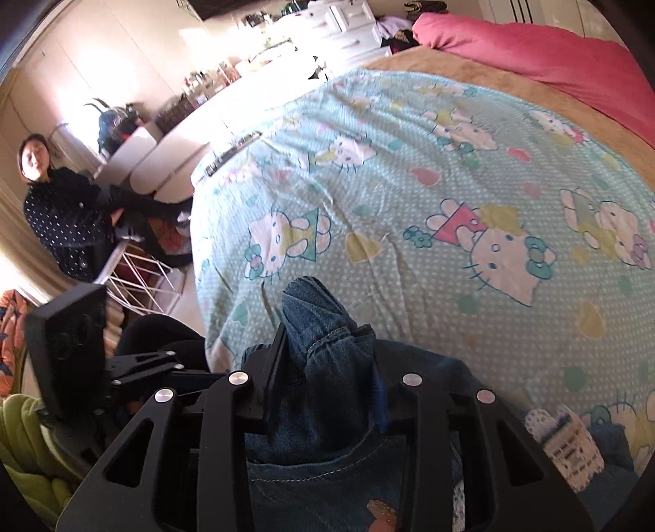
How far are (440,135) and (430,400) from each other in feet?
1.044

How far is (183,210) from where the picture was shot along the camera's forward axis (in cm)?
99.6

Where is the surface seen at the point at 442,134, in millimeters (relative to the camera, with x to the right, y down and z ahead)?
(153, -176, 267)

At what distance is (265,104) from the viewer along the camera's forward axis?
1.112 m

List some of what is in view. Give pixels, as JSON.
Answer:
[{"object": "white wire rack", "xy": [143, 282]}, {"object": "seated person", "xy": [62, 205]}]

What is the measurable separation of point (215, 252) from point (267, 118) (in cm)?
45.8

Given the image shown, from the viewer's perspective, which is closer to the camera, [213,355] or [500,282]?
[500,282]

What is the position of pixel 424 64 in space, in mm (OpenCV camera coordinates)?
(259, -533, 452)

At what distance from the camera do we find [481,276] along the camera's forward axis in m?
0.168

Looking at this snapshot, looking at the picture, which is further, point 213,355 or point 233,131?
point 233,131

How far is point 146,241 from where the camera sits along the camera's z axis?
0.908m

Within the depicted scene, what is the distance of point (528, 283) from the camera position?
0.146 meters

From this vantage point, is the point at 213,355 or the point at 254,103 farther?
the point at 254,103

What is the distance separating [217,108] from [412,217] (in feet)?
4.296

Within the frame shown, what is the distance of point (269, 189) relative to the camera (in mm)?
341

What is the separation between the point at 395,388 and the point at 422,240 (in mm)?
162

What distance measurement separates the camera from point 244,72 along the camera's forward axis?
3.614ft

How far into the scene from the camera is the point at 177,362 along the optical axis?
0.193m
